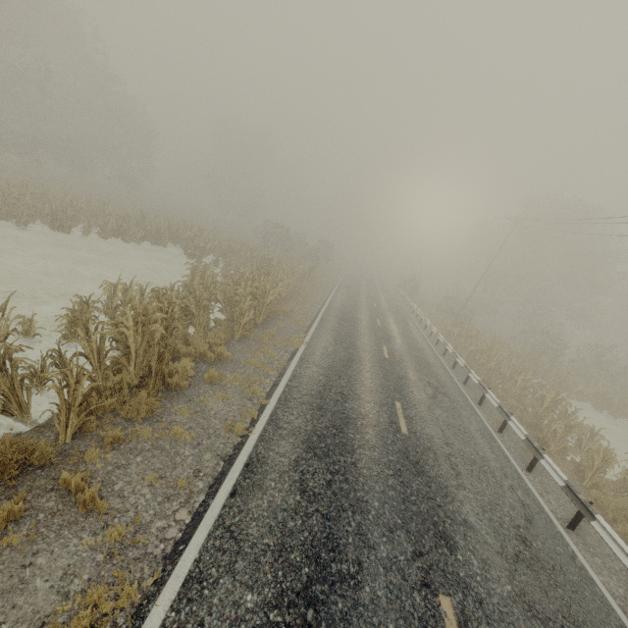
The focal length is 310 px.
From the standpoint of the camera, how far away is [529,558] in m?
5.92

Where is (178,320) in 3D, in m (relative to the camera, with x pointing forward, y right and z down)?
(9.83, -4.25, 0.20)

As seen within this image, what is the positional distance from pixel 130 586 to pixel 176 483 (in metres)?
1.54

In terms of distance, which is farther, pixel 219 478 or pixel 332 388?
pixel 332 388

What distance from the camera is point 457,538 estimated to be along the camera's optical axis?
575cm

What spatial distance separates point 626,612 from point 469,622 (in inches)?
157

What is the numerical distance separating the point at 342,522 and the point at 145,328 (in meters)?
5.88

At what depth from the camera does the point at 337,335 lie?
595 inches

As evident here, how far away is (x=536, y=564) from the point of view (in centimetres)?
585

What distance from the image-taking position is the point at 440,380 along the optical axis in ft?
45.9

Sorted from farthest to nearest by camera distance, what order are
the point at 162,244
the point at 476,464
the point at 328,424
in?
the point at 162,244, the point at 476,464, the point at 328,424

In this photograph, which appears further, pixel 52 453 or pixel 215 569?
pixel 52 453

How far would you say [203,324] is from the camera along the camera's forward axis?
10.9 meters

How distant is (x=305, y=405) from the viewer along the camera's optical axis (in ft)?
27.3

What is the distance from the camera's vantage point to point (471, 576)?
5.09 metres

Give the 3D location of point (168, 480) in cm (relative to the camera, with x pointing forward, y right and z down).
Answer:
(520, -241, 275)

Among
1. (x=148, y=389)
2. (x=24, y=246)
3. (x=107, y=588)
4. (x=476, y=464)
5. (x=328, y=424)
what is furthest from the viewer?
(x=24, y=246)

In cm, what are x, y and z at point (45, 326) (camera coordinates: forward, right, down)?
(951, -813, 37)

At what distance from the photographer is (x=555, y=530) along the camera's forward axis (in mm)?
7074

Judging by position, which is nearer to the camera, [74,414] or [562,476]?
[74,414]
